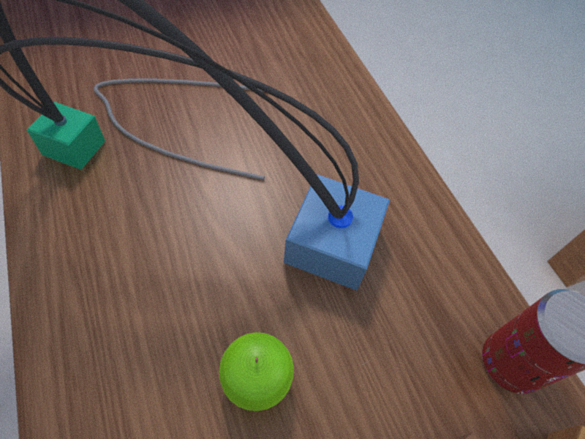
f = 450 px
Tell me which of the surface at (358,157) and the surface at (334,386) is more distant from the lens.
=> surface at (358,157)
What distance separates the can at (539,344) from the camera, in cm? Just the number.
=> 38
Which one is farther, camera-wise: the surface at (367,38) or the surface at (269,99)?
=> surface at (367,38)
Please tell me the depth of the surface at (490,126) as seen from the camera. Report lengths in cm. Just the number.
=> 196
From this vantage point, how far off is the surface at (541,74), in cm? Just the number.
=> 217
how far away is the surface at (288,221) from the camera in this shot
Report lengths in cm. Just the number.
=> 56
